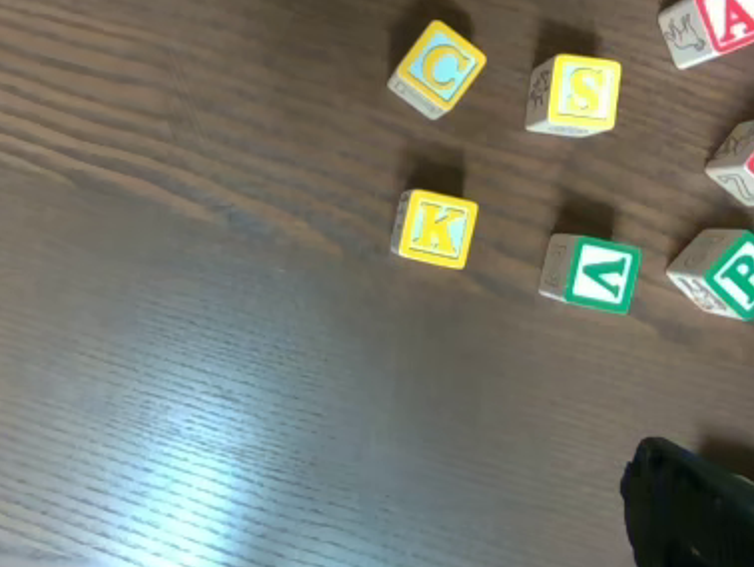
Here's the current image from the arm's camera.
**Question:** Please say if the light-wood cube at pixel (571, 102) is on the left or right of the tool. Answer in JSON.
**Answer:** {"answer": "right"}

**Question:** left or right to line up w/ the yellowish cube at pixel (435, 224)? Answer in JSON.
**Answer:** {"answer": "right"}

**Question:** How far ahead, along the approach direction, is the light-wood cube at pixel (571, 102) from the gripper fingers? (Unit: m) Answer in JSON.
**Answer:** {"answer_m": 0.211}

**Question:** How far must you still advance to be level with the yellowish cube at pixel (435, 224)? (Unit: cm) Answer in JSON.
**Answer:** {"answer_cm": 19.0}

